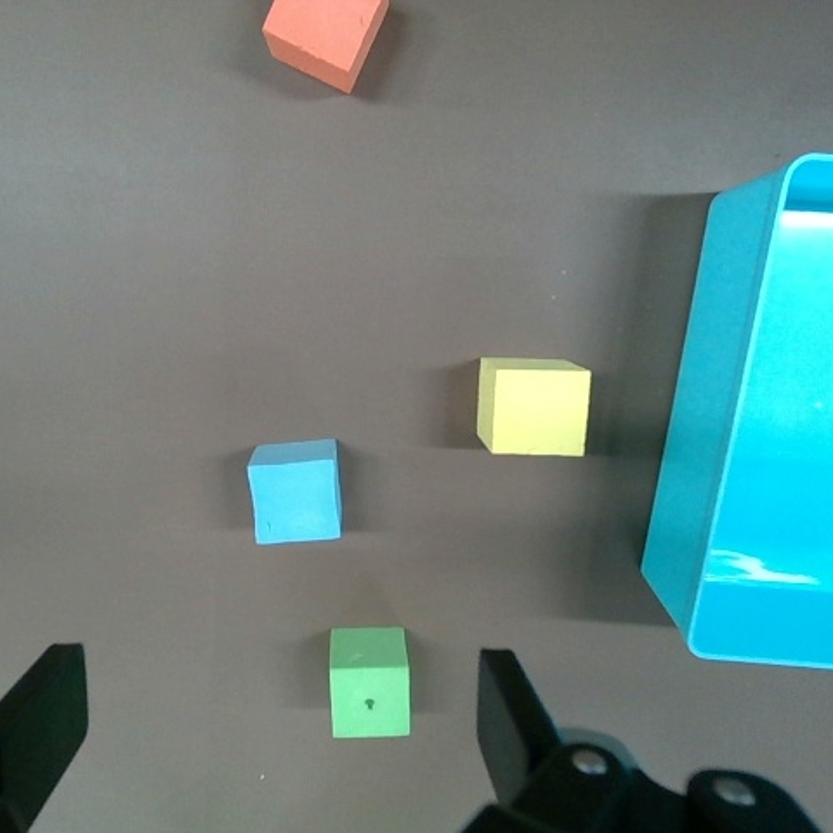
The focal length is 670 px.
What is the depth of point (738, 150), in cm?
47.2
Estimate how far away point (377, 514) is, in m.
0.538
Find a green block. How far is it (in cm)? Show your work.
Location: (367, 682)
Edge pixels: (369, 627), (369, 738)
Span in pixels = 738 - 627 = 111 px
True span ≈ 8.4 cm
Depth = focal length × true span / span in pixels = 670 × 8.4 / 111 = 50.7 cm
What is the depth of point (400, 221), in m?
0.488
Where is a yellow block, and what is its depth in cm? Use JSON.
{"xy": [535, 408], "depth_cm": 45.4}
